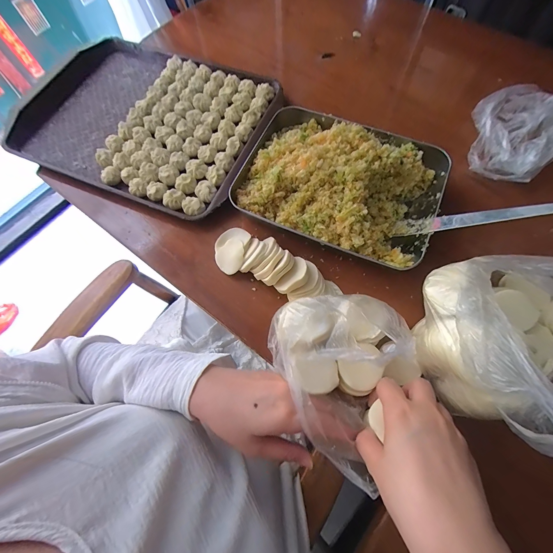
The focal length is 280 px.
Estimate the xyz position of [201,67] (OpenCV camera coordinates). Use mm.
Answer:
(-136, -377, 499)

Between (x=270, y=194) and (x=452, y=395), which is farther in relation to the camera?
(x=270, y=194)

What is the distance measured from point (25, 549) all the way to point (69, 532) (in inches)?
0.81

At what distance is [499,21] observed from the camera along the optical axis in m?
0.626

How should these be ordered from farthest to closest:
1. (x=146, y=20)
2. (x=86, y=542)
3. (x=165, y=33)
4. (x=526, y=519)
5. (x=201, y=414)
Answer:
(x=146, y=20)
(x=165, y=33)
(x=526, y=519)
(x=201, y=414)
(x=86, y=542)

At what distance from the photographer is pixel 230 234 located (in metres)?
0.376

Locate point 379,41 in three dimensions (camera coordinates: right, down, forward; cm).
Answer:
(20.8, -47.5, 55.8)

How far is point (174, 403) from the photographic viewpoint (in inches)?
10.87

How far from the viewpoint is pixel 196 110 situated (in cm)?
45.7

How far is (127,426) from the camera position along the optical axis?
0.253m

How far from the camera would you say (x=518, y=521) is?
341 millimetres

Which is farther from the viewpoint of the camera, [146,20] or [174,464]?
[146,20]

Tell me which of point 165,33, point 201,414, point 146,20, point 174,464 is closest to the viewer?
point 174,464

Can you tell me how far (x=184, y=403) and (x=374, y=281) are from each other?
26.4cm

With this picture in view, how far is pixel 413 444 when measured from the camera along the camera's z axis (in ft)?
0.674

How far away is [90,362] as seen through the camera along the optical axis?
32.3 centimetres

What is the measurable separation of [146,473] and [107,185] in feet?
1.254

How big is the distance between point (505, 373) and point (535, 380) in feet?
0.044

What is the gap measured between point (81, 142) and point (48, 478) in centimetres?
49.1

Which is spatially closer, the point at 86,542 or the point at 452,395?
the point at 86,542

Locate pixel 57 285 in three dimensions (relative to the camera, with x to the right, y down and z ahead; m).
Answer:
(-1.264, 0.053, 1.596)

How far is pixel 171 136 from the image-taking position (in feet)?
1.437

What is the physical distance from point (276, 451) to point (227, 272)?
20.6cm
